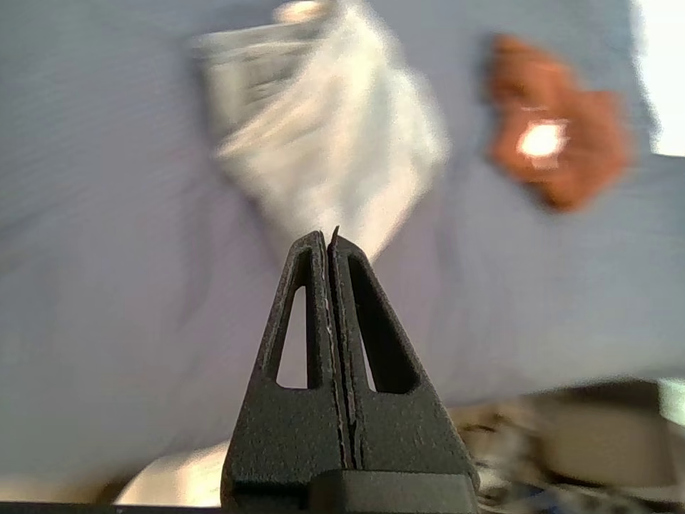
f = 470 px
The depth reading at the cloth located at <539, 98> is 0.67 meters.
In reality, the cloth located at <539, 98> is 0.23 meters wide.
